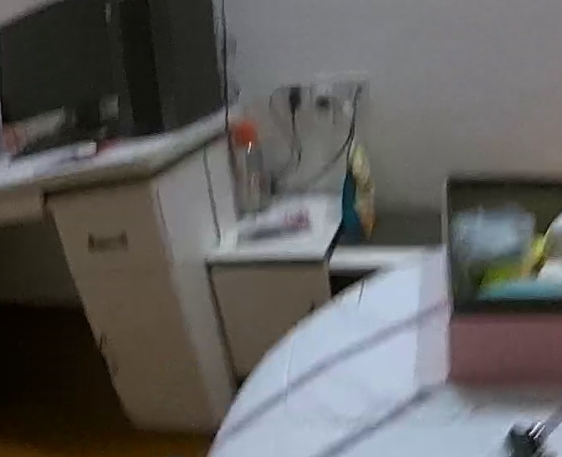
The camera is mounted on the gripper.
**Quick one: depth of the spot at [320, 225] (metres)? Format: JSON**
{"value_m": 1.280}

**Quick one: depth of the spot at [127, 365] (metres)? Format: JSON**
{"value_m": 1.235}

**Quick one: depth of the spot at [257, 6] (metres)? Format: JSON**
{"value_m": 1.351}

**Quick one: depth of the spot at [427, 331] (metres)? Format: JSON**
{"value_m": 0.326}

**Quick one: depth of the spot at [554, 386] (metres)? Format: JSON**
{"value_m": 0.250}

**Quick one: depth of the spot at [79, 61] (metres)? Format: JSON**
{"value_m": 1.372}

